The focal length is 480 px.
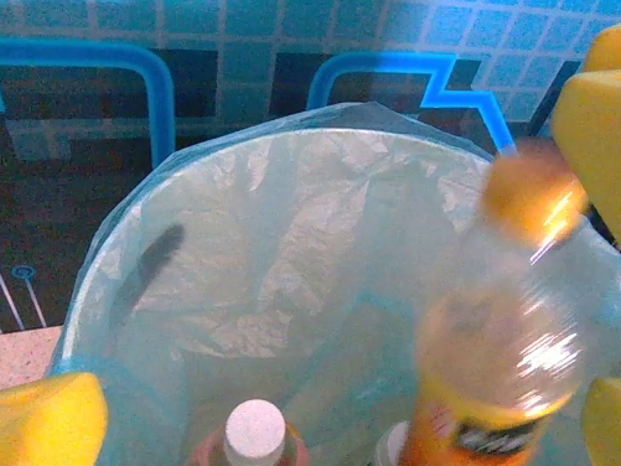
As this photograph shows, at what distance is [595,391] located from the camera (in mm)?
87

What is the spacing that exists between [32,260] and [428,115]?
1.175ft

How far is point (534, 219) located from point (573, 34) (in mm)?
351

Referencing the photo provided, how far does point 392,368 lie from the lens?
0.30m

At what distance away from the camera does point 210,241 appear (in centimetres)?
26.0

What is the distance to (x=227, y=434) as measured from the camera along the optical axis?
23.1cm

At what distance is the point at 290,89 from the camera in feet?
1.18

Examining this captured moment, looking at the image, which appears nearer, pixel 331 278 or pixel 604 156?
pixel 604 156

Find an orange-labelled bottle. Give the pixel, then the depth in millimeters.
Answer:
[493,405], 174 millimeters

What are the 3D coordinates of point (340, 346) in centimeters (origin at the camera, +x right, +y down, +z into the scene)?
(1.8, 6.9, 29.6)

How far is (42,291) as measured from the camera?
44.4 centimetres

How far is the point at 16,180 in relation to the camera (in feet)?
1.15

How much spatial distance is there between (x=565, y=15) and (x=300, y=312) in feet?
1.05

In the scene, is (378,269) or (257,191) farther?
(378,269)

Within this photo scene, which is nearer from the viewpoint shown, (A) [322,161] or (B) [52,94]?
(A) [322,161]

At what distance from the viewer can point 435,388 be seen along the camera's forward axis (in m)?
0.19

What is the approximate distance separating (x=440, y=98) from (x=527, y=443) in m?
0.30

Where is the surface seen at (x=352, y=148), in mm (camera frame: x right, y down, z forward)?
(24, -48, 272)
